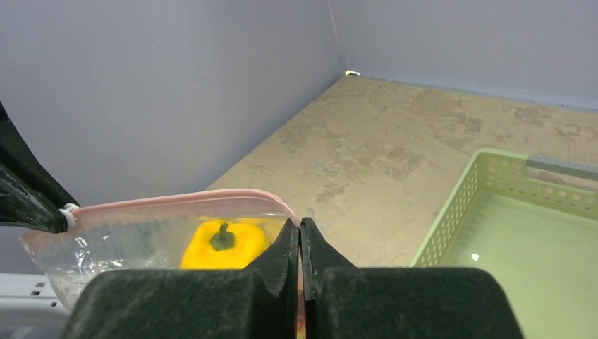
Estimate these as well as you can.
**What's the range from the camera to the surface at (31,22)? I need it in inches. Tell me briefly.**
Around 18.7 inches.

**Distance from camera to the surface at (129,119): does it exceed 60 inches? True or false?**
false

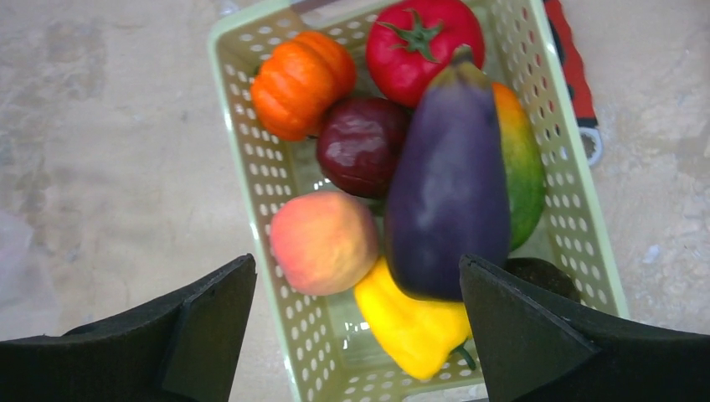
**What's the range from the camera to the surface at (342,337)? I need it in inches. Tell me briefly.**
Around 12.4 inches.

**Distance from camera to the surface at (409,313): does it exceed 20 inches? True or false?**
false

